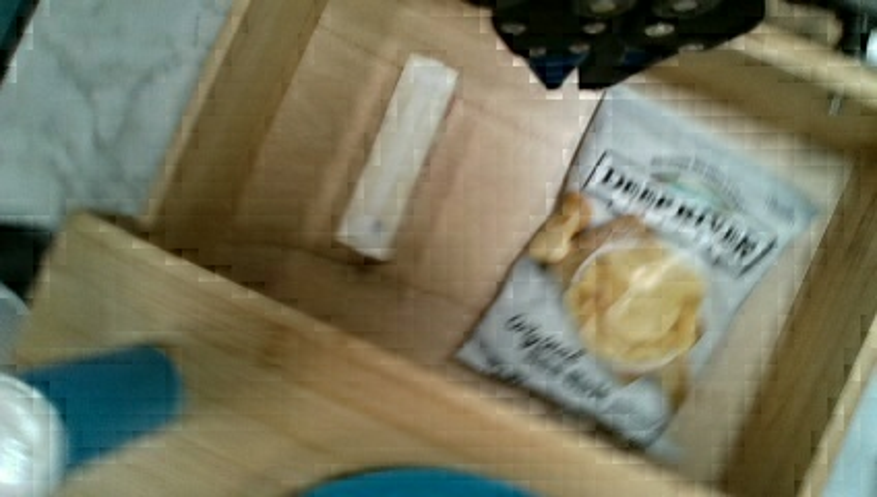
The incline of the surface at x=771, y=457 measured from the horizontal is 88°.
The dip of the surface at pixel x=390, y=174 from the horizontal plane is 3°.
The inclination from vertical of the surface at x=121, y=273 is 87°.
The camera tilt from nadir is 8°.
